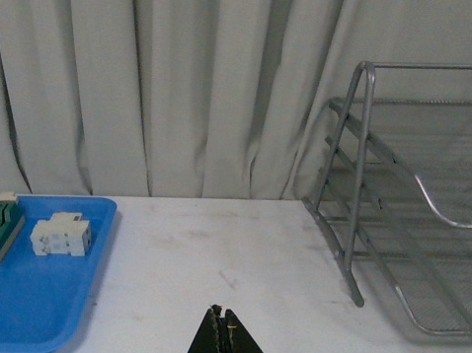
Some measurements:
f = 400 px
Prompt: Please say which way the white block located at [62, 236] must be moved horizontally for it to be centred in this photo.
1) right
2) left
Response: 1)

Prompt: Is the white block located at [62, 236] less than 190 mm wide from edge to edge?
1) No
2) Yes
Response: 2)

